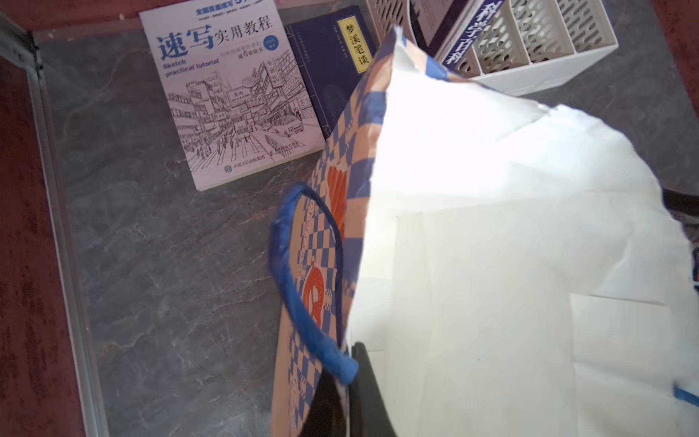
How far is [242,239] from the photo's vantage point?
347 millimetres

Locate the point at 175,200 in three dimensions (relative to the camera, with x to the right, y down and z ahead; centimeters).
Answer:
(-23.8, -2.1, 34.0)

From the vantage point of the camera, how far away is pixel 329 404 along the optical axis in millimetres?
65

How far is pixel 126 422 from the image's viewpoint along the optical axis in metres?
0.303

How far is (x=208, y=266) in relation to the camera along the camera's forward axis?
336 millimetres

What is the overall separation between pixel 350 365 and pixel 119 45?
20.24 inches

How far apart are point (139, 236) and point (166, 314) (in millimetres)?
104

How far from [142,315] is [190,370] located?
0.301ft

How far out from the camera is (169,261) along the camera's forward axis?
330mm

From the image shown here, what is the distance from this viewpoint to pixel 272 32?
370mm

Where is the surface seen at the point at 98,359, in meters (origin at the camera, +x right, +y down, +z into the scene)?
(-0.312, 0.167, 0.307)

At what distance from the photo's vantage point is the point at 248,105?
0.358 meters

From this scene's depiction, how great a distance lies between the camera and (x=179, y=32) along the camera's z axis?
35.7 centimetres

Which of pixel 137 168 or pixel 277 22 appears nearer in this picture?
pixel 137 168

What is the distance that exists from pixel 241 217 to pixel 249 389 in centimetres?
21.6

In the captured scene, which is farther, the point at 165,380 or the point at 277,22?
the point at 277,22

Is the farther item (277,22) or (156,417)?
(277,22)
